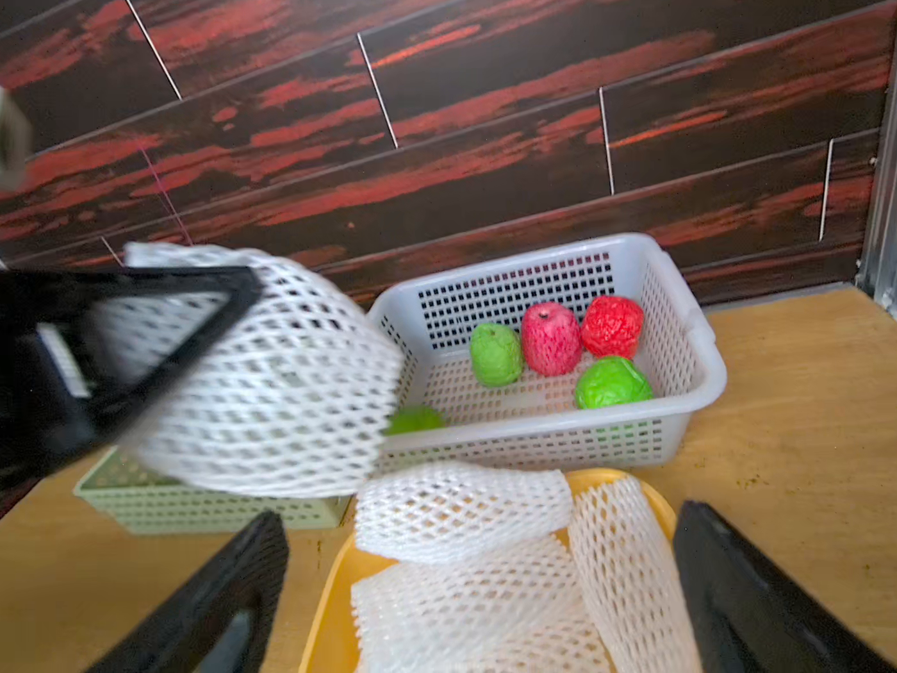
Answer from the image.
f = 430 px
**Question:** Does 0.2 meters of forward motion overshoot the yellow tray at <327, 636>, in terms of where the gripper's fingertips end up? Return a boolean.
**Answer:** true

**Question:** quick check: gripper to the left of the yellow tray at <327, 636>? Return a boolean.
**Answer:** false

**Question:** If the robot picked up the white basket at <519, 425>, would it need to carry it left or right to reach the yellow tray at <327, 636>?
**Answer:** left

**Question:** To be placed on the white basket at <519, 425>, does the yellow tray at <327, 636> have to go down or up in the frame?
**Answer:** up

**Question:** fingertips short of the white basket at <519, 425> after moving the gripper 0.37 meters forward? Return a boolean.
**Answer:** false

